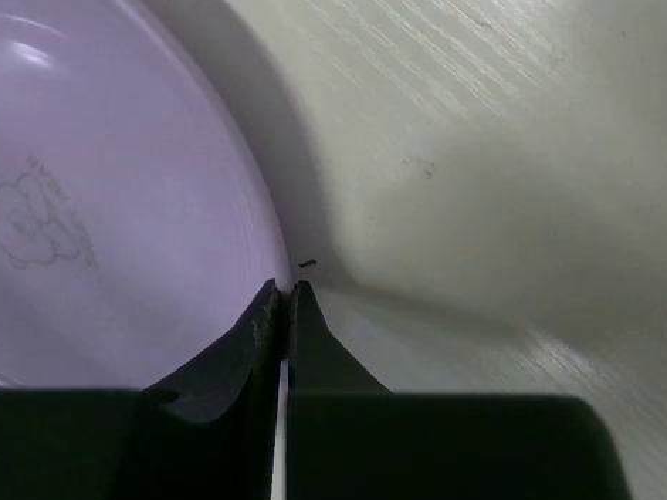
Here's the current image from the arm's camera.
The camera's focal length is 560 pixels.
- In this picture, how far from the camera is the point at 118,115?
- 14.8 centimeters.
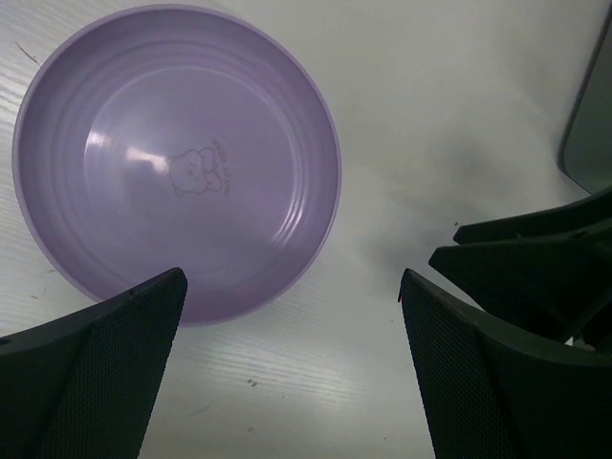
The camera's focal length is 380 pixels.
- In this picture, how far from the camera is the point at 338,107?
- 29.7 centimeters.
